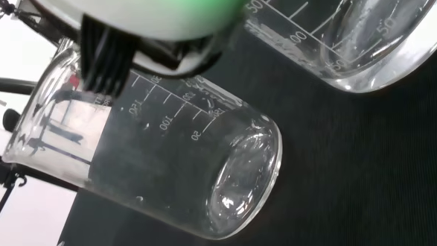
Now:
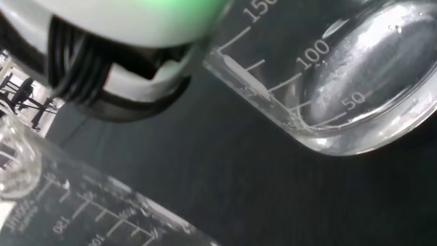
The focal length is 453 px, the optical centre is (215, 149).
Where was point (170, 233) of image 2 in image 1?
[228, 112]
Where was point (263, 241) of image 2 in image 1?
[307, 113]
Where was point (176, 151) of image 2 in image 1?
[241, 50]
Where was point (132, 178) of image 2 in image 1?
hidden
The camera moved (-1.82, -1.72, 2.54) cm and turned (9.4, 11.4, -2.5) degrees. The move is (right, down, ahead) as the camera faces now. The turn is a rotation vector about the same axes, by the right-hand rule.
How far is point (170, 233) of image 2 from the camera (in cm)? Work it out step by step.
In image 1: (228, 112)
Lens distortion: small
Corrected for the turn = (228, 112) rotated by (-9.4, -11.4, 2.5) degrees = (137, 185)
Shift in y = 185 - 233 = -48 px
Pixels from centre = 185 - 149 = 36 px
Depth = (focal length * move down - pixels from centre * move ahead) / shift = (453 * (-1.72) - 36 * 2.54) / (-48) = (-779.16 - 91.44) / (-48) = -870.6 / (-48) = 18.1 cm
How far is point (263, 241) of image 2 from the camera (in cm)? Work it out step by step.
In image 1: (307, 113)
Lens distortion: small
Corrected for the turn = (307, 113) rotated by (-9.4, -11.4, 2.5) degrees = (215, 190)
Shift in y = 190 - 241 = -51 px
Pixels from centre = 190 - 149 = 41 px
Depth = (focal length * move down - pixels from centre * move ahead) / shift = (453 * (-1.72) - 41 * 2.54) / (-51) = (-779.16 - 104.14) / (-51) = -883.3 / (-51) = 17.3 cm
